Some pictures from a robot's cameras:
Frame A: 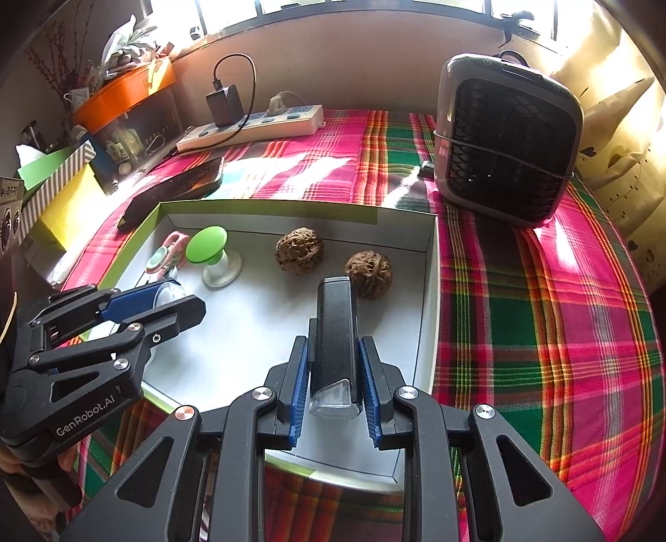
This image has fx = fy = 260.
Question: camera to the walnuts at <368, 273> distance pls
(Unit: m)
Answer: 0.138

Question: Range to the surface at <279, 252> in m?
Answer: 0.156

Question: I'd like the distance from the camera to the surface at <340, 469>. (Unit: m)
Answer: 0.101

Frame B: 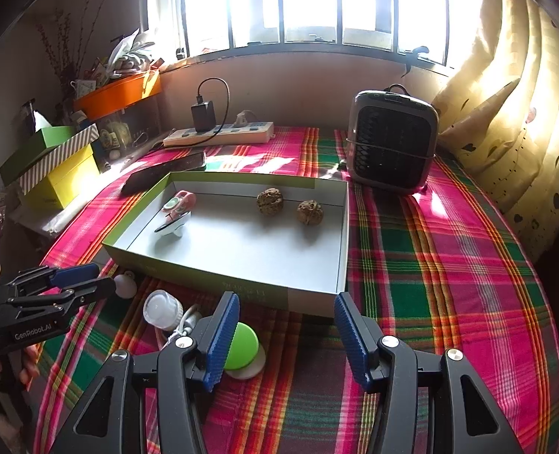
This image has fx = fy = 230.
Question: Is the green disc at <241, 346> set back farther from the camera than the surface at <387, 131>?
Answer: Nope.

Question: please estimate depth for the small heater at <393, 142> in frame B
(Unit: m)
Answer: 0.241

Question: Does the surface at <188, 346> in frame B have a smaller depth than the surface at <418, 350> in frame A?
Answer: Yep.

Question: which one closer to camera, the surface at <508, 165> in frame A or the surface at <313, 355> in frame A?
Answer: surface at <313, 355> in frame A

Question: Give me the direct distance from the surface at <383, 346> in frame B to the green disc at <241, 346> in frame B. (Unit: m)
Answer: 0.086

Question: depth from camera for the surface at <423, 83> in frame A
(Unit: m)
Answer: 0.328

